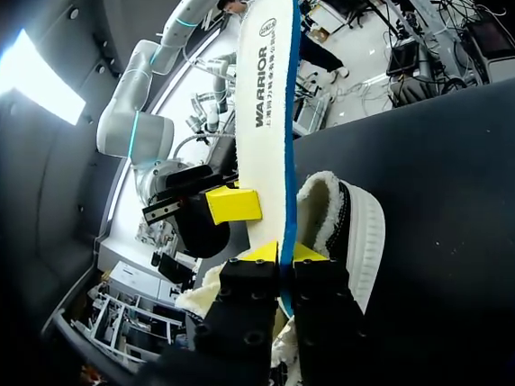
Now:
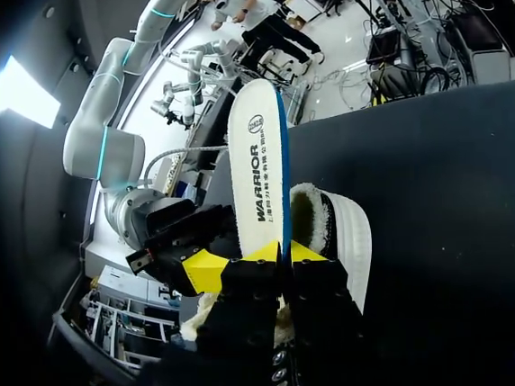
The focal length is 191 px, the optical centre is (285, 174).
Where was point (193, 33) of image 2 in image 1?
[218, 43]
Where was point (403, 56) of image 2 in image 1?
[422, 67]
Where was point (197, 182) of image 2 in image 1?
hidden
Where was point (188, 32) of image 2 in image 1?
[214, 42]
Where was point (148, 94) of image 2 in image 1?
[173, 100]
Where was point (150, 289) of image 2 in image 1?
[162, 289]
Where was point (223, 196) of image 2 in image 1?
hidden
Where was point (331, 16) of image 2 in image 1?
[354, 28]
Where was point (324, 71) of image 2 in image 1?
[347, 84]
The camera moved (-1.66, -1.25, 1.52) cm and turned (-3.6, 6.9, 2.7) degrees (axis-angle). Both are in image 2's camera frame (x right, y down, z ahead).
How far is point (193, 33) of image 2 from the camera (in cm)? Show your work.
In image 1: (218, 43)
Lens distortion: too large to triangulate
Depth by eye ≈ 368.4 cm
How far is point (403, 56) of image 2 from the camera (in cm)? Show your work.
In image 1: (422, 67)
Lens distortion: too large to triangulate
Depth by eye ≈ 64.5 cm
